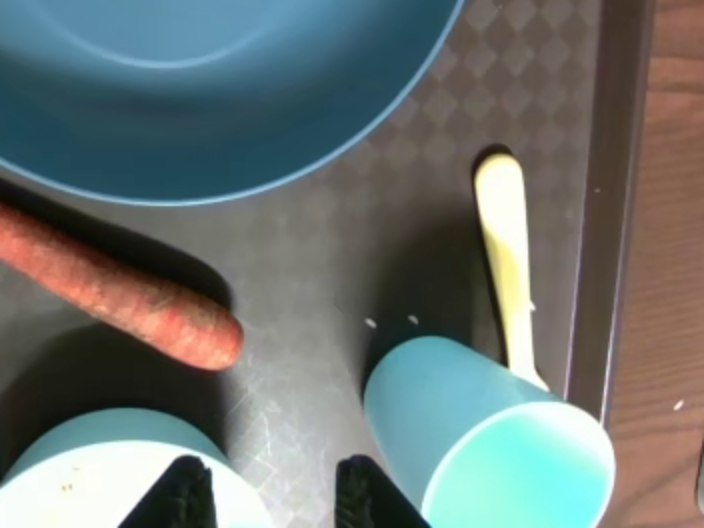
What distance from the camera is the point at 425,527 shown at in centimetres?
7.1

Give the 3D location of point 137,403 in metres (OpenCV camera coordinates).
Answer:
(-0.091, 0.059, 0.266)

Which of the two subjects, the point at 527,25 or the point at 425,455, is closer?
the point at 425,455

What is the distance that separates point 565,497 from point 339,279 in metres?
0.122

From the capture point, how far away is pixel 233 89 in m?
0.238

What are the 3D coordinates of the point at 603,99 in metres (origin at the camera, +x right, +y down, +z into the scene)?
(0.109, -0.073, 0.301)

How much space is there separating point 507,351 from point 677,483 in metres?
0.163

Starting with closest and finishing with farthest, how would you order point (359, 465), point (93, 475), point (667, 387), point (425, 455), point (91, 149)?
1. point (359, 465)
2. point (91, 149)
3. point (425, 455)
4. point (93, 475)
5. point (667, 387)

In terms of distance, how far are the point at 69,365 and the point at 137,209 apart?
0.070 m

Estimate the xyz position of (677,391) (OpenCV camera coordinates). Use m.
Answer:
(0.174, 0.069, 0.376)

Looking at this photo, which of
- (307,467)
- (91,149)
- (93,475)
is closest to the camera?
(91,149)

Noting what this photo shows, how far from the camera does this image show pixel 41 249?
218 millimetres

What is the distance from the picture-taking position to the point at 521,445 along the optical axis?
0.281 meters

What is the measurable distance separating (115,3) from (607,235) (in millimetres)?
239

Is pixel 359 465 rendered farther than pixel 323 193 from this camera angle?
No

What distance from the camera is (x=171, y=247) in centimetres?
25.2

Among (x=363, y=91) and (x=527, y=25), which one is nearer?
(x=363, y=91)

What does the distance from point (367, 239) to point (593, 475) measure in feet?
0.408

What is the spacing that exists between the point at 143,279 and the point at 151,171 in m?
0.046

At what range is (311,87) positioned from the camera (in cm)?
23.5

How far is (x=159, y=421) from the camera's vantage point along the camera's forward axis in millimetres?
253

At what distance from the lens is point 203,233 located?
0.255 meters

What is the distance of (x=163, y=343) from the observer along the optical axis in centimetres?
23.8
